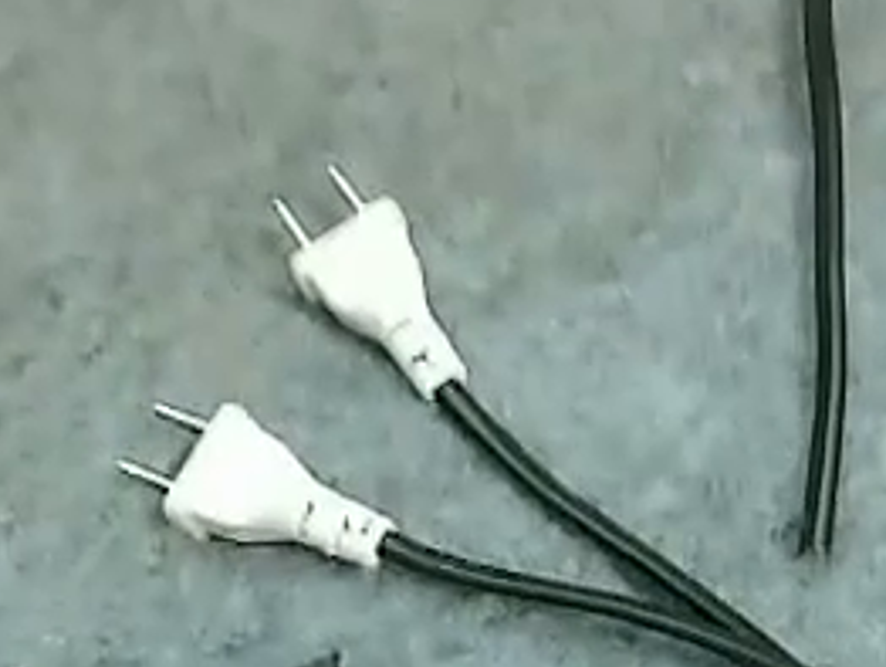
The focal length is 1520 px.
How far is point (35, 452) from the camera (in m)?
0.294
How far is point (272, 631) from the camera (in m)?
0.262
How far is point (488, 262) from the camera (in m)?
0.289
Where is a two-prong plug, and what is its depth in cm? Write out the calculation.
Position in the image: (235, 489)
Endpoints: (227, 539), (289, 454)
Size in the image = sqrt((289 - 227)^2 + (539 - 454)^2) = 105 px
Real size ≈ 1.8 cm
Distance = focal length * real size / size in the image = 1520 * 1.8 / 105 = 26.1 cm
